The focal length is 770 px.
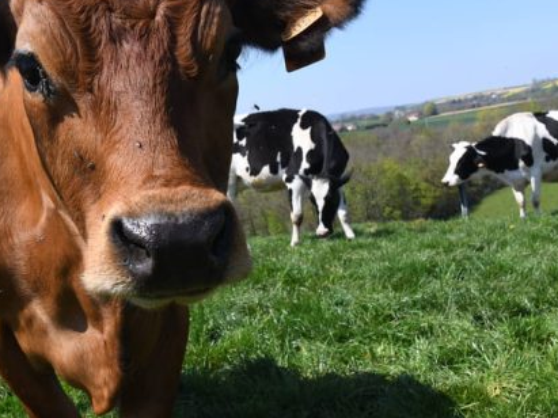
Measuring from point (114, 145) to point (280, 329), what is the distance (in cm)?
317

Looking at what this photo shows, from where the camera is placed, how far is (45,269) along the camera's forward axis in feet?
10.2

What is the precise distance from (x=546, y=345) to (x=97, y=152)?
308cm

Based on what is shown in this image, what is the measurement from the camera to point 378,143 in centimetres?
6606

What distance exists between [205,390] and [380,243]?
5.54 metres

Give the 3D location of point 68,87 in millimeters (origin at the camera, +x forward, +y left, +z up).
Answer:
(2356, 665, 384)

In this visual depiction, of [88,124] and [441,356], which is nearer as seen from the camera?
[88,124]

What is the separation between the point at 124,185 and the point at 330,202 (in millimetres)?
11466

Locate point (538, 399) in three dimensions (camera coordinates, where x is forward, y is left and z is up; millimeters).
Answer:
(3713, -1182, -877)

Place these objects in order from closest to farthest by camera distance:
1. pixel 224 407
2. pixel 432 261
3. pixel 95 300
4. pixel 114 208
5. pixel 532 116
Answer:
pixel 114 208 < pixel 95 300 < pixel 224 407 < pixel 432 261 < pixel 532 116

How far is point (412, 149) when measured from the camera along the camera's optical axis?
203 feet

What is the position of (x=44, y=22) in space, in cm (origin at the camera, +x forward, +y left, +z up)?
(238, 75, 60)

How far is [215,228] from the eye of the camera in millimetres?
2064

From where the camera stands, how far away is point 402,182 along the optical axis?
5697 centimetres

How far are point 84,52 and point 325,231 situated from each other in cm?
1136

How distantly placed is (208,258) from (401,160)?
59.4 metres

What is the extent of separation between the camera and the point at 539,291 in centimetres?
536

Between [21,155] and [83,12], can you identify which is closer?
[83,12]

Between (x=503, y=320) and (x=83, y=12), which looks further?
(x=503, y=320)

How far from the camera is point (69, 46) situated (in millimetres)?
2314

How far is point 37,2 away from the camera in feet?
7.98

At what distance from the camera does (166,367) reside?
10.7 ft

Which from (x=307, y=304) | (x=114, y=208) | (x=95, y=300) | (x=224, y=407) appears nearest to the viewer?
(x=114, y=208)
